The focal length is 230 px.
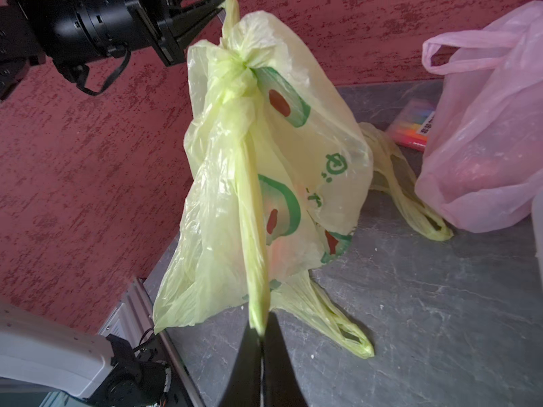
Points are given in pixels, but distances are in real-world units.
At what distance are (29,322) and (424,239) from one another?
1.804ft

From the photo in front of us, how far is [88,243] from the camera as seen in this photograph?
55.7 cm

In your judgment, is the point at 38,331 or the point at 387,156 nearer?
the point at 38,331

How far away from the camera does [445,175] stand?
0.953 feet

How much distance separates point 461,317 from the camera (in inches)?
11.62

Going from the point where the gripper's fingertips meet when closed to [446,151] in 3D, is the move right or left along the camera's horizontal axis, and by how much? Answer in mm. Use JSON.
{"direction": "right", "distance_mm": 206}

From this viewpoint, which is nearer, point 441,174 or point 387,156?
point 441,174

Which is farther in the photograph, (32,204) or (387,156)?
(32,204)

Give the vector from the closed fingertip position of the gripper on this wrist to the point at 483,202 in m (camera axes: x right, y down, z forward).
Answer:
(0.229, -0.050, 0.162)

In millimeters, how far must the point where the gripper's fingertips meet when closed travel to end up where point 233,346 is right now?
382

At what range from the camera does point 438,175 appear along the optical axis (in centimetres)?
29.3

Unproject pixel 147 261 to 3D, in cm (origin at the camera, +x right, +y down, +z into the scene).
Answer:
(-38.5, 16.6, 68.2)

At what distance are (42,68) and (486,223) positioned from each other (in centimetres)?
75.8

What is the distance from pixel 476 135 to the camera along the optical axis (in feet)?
0.858

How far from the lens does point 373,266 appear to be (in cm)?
36.9

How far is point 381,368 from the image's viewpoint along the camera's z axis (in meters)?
0.308

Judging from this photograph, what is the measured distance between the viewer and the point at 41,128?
44.0cm

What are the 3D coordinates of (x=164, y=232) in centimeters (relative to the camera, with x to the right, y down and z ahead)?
(-33.7, 8.3, 69.3)

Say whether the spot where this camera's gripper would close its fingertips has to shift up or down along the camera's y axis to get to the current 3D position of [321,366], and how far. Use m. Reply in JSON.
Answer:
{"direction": "down", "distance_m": 0.171}

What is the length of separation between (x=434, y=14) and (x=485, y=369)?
49.4cm

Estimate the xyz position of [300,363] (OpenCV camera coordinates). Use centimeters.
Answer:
(4.3, 22.6, 35.4)

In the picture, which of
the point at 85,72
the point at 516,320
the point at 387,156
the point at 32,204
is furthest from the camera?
the point at 32,204

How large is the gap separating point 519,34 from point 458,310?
0.294 metres

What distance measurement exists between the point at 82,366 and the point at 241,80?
1.364 feet

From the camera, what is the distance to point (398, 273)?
0.348 meters

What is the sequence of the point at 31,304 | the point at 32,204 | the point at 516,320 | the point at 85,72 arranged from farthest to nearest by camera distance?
the point at 31,304, the point at 32,204, the point at 516,320, the point at 85,72

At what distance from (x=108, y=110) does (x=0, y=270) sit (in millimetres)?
401
